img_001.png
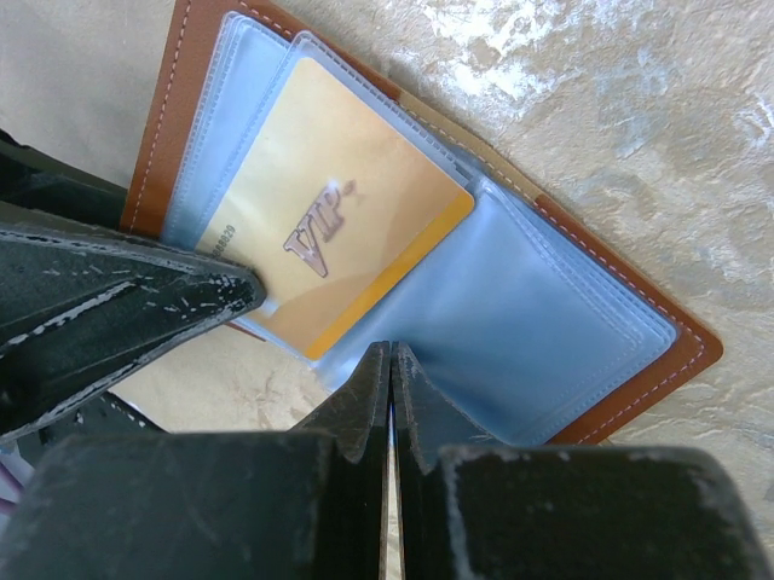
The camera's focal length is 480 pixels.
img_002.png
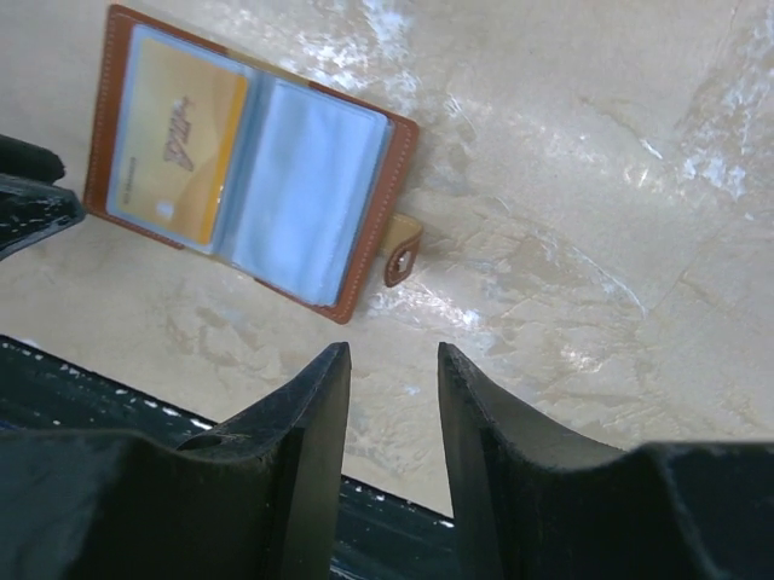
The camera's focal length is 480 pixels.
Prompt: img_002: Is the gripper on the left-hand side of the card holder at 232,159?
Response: No

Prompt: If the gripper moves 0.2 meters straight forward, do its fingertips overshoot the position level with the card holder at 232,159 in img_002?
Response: Yes

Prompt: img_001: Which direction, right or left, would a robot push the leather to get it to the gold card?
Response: Left

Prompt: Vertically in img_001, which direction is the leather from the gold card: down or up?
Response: Down

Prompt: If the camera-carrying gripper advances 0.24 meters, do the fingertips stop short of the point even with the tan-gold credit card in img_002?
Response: No

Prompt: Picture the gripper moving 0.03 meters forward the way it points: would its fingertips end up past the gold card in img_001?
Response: Yes

